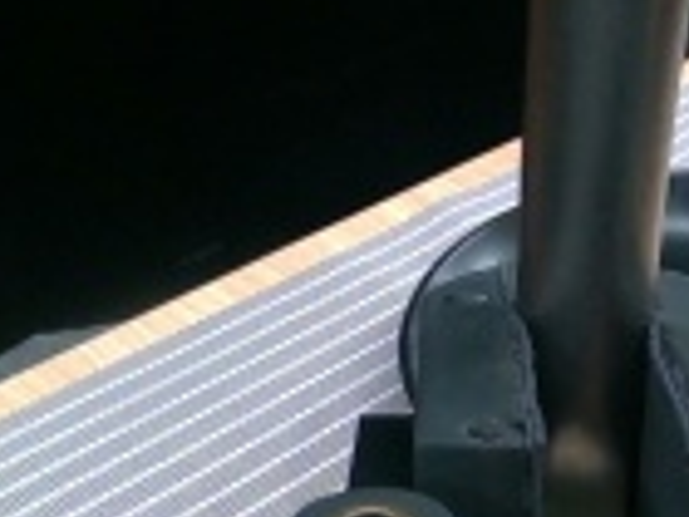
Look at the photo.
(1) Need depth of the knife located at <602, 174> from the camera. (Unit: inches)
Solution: 3.1
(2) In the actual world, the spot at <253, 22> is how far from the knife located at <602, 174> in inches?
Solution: 45.8
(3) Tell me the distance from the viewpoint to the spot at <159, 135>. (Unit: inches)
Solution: 46.9
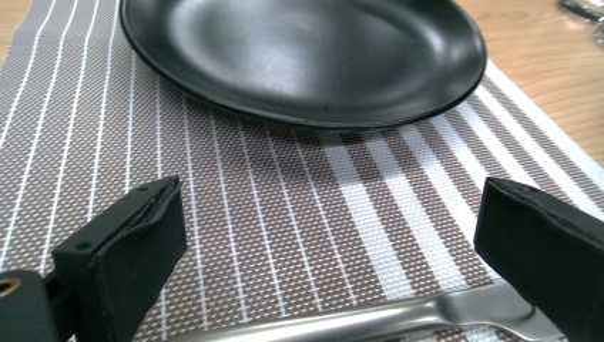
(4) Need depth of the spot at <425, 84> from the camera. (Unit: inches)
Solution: 7.0
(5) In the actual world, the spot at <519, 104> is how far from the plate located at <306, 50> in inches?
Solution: 5.5
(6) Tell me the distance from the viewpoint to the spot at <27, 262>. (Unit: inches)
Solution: 4.2
